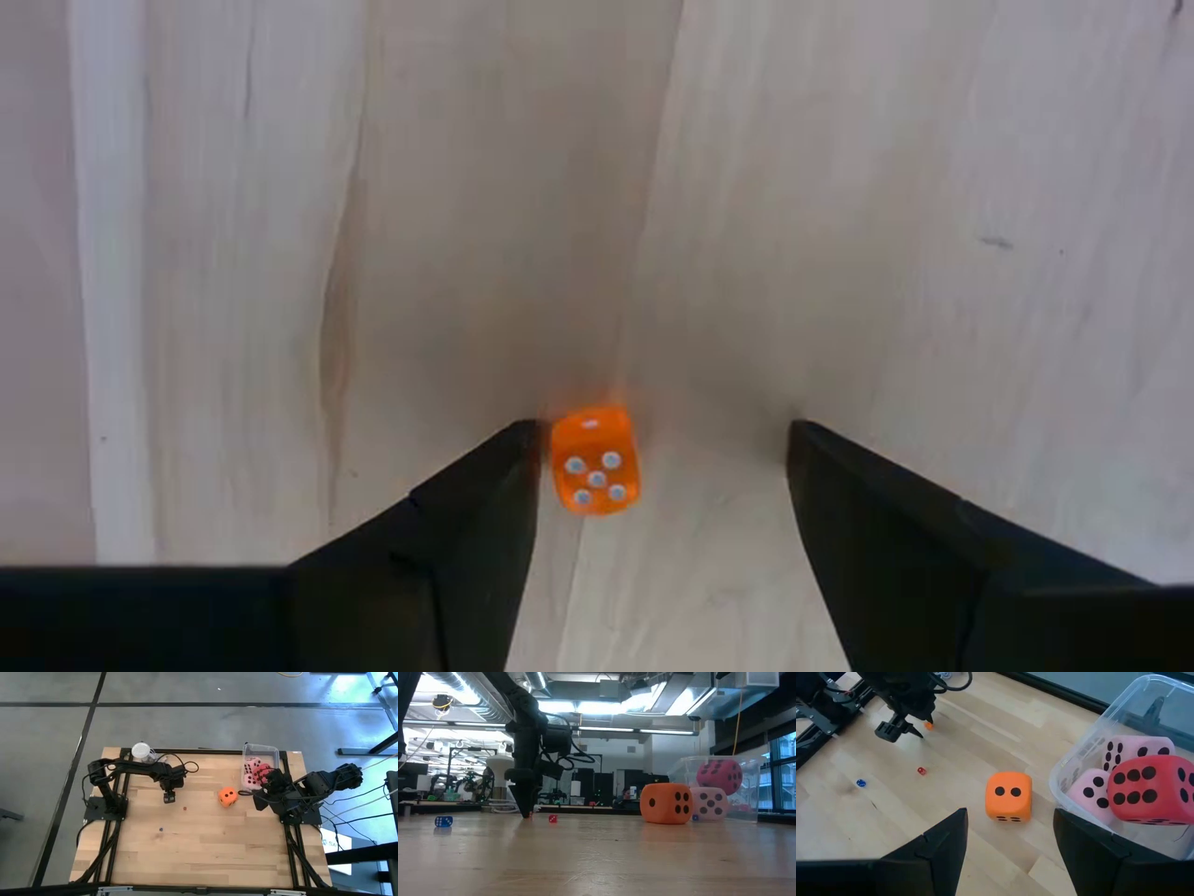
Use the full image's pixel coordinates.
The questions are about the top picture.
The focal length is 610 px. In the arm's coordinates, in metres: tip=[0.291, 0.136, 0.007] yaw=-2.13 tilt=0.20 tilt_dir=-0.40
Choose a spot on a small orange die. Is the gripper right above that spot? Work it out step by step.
Small orange die: at (595, 460)
Going straight down, the gripper lands at: (658, 448)
Error right in the image ≈ -0.011 m
Error up in the image ≈ 0.000 m
Image right, in the arm's axes = (cos(yaw), sin(yaw)) = (cos(-2.13), sin(-2.13)) = (-0.531, -0.848)
Image up, in the arm's axes = (-sin(yaw), cos(yaw)) = (0.848, -0.531)
Move = error right × image right + error up × image up = -0.011 × (-0.531, -0.848) + 0.000 × (0.848, -0.531) = (0.006, 0.009) m
New position = tip + move = (0.291, 0.136) + (0.006, 0.009) = (0.297, 0.145) m
Length of the move = √(0.006² + 0.009²) = 0.011 m
Lined up (within 0.02 m)? 0.011 < 0.02, so yes
